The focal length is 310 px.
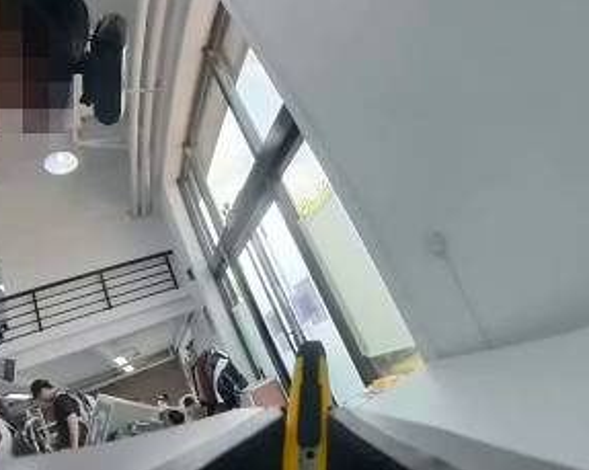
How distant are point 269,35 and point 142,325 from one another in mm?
5103

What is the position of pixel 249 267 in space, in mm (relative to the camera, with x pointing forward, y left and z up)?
(3844, 570, -412)

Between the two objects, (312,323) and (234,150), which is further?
(234,150)

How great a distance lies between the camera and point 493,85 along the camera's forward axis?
95.6 cm

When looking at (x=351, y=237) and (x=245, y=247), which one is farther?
(x=245, y=247)

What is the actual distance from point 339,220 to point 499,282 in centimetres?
137.5

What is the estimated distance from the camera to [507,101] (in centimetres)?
92.9

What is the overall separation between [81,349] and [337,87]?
5.65 m

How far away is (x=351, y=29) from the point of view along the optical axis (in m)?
1.42

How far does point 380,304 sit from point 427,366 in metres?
0.79

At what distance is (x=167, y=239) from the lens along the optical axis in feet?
20.88

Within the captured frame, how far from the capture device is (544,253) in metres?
0.93

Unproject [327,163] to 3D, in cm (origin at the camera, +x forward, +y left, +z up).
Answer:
(178.5, -19.1, 42.3)

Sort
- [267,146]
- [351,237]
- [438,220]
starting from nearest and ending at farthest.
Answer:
[438,220] < [351,237] < [267,146]

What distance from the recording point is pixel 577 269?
0.83 meters

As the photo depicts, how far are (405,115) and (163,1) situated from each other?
3358mm

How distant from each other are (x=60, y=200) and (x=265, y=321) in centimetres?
525.3

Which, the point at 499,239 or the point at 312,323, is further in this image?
the point at 312,323

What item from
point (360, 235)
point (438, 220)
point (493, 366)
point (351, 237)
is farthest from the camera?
point (351, 237)

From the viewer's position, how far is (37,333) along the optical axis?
13.939ft

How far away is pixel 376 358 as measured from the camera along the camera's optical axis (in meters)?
2.33

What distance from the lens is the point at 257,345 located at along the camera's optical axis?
432.5 centimetres

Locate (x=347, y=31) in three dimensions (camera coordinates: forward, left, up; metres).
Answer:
(1.444, -0.270, 1.057)
